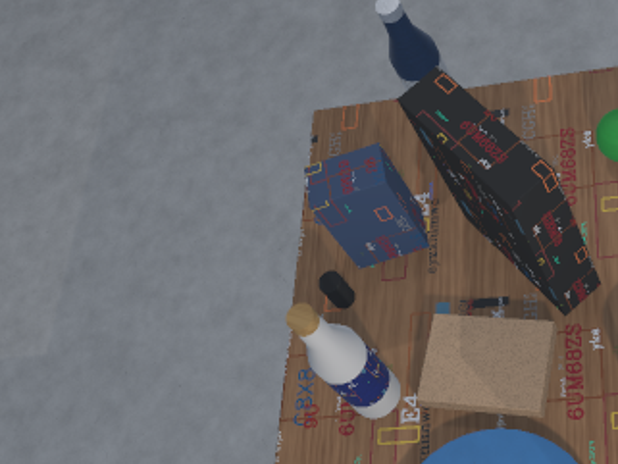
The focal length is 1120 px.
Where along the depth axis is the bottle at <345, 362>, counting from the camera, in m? Approximately 1.20 m.
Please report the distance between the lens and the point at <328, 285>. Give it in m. Approximately 1.37 m.
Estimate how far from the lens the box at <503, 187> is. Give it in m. Approximately 1.08 m.
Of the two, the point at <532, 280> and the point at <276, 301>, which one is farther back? The point at <276, 301>.
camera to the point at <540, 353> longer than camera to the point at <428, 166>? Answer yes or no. No.
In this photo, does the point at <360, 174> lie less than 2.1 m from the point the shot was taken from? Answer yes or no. Yes.
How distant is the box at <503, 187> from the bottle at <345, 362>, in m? Approximately 0.26 m.
